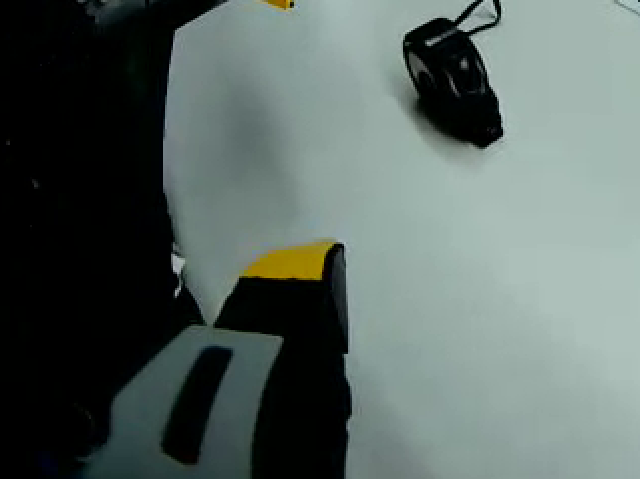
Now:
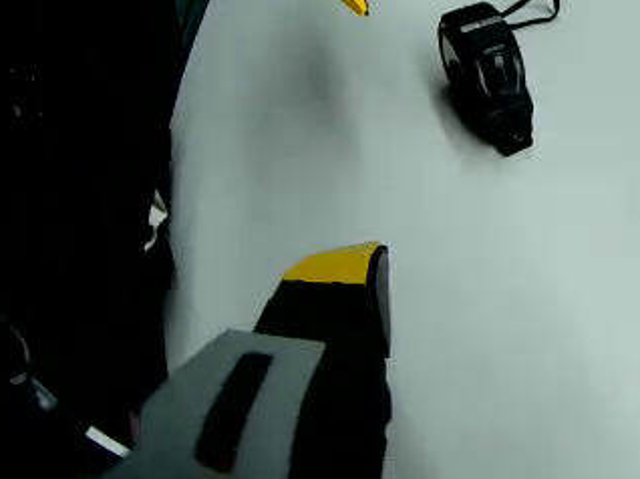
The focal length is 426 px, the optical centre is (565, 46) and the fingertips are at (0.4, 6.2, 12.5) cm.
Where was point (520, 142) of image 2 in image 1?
[493, 133]
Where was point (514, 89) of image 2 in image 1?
[480, 88]
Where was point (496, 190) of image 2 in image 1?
[476, 183]
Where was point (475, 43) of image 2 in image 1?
[441, 53]
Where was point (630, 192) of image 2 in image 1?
[597, 161]
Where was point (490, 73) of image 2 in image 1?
[458, 76]
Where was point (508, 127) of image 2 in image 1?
[481, 122]
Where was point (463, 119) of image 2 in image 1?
[437, 123]
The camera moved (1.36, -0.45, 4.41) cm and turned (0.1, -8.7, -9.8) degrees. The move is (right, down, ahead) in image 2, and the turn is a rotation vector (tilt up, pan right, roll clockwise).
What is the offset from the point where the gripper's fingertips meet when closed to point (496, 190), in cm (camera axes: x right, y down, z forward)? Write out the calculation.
Same point in image 1: (476, 183)
Lens distortion: too large to triangulate
Depth by eye ≈ 27.9 cm
Right of the camera ≈ -4.8 cm
Down from the camera ≈ 9.9 cm
From the fingertips = (right, down, depth) − fingertips = (-4.8, 9.9, 27.9) − (0.4, 6.2, 12.5) = (-5.2, 3.7, 15.4) cm
Is that point where the fingertips would close? no
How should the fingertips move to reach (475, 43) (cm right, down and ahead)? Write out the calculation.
Same point in image 1: (441, 53)
Lens distortion: too large to triangulate
Depth by eye ≈ 28.2 cm
Right of the camera = (x − centre x) × depth / focal length = (475 − 565) × 28.2 / 426 = -6.0 cm
Down from the camera = (y − centre y) × depth / focal length = (43 − 46) × 28.2 / 426 = -0.2 cm
From the fingertips = (right, down, depth) − fingertips = (-6.0, -0.2, 28.2) − (0.4, 6.2, 12.5) = (-6.4, -6.4, 15.7) cm
Is that point where the fingertips would close? no
